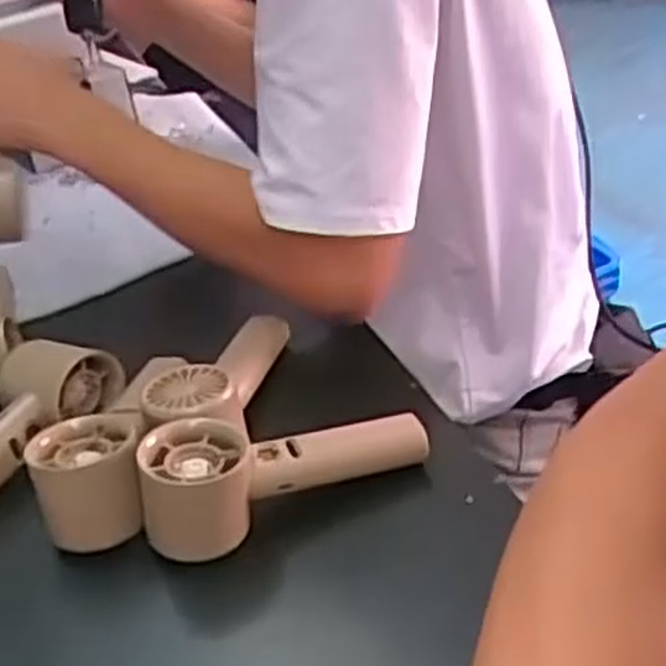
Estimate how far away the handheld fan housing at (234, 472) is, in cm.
53.3
